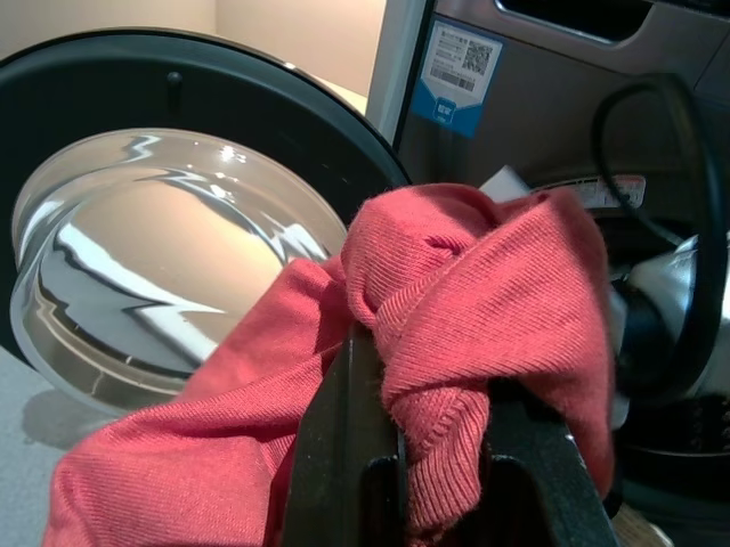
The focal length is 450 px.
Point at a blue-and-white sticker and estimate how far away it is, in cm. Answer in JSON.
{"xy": [460, 71], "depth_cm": 34.4}
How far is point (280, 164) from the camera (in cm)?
32.9
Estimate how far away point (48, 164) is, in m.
0.31
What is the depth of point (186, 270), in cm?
35.6
